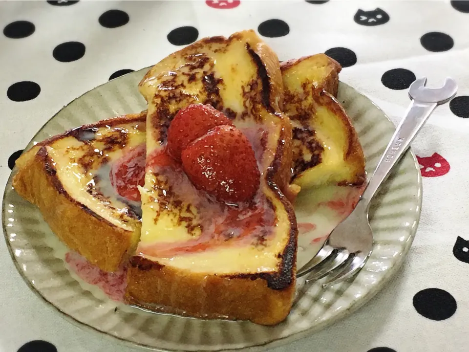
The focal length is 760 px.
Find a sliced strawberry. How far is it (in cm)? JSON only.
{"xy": [223, 164], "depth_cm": 34.7}
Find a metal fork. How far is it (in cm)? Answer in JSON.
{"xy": [358, 224], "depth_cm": 35.5}
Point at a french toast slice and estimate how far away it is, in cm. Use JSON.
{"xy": [206, 228], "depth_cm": 34.6}
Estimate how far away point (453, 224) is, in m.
0.38
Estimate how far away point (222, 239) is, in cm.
34.1
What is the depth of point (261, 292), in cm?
32.5
